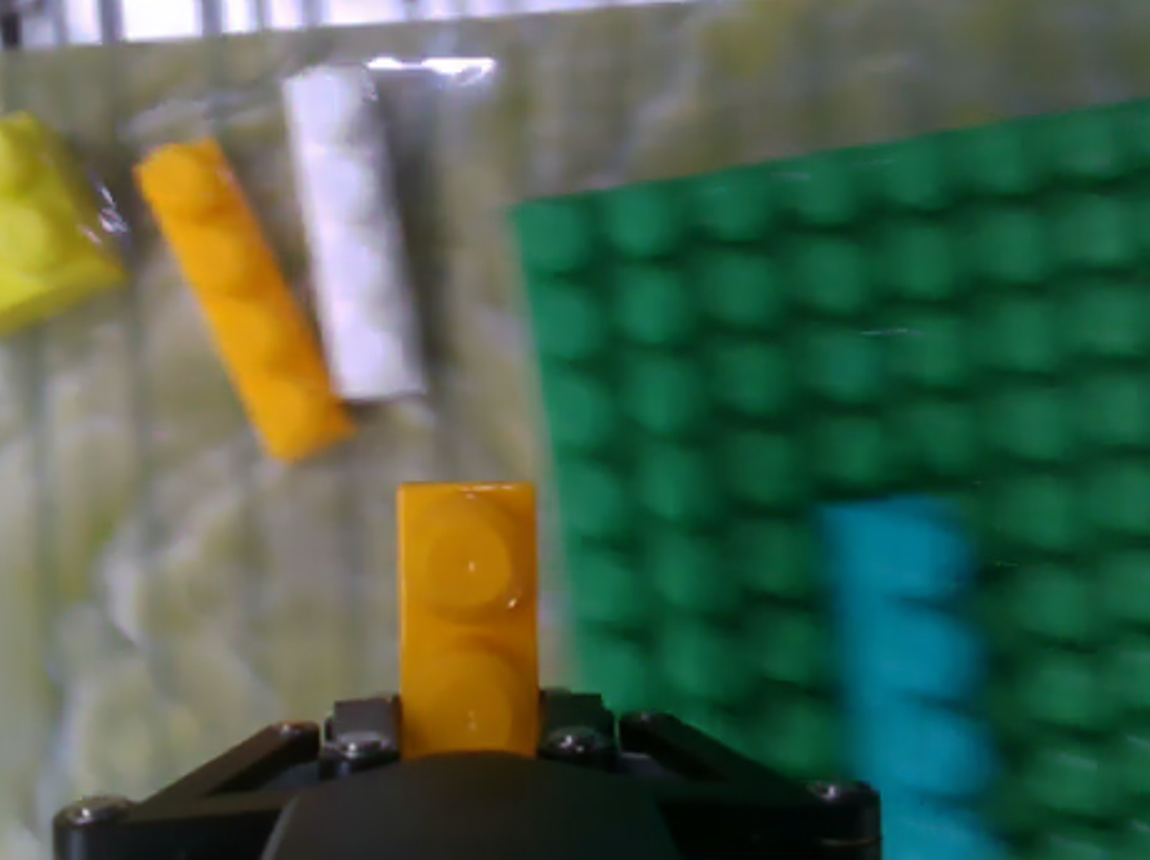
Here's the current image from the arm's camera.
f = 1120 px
If you scanned the image starting at its left edge, which would you reach last, the yellow-orange bar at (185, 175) or the baseplate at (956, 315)? the baseplate
If this photo were rotated 360 degrees, which side would the yellow-orange bar be on, left or right? left
If a printer prints this photo starting from its top edge, which of the yellow-orange bar or the baseplate gets printed first? the yellow-orange bar
Which image direction, left or right, takes a centred tool away from the baseplate? left
Scanning the photo from top to bottom, do you reach the baseplate before the yellow-orange bar? no
